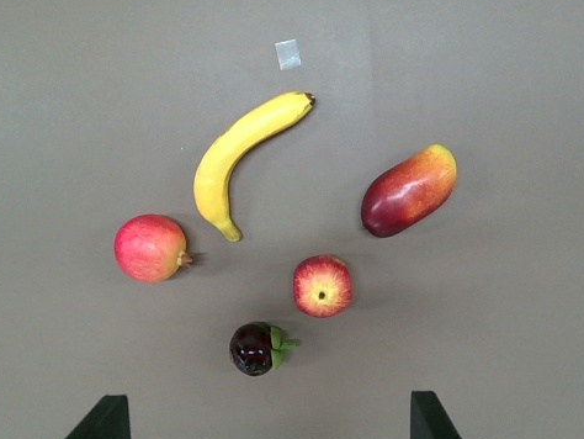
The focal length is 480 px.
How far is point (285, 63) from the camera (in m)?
0.537
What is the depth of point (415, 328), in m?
0.587
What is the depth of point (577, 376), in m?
0.587
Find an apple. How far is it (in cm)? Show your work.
Location: (323, 285)
Edges: (323, 255), (323, 317)
Size in the image = 317 − 255 = 62 px
Physical size ≈ 6.8 cm
Distance = focal length × physical size ÷ size in the image = 480 × 6.8 ÷ 62 = 52.6 cm
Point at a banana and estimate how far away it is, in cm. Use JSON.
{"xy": [228, 149], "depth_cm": 52.0}
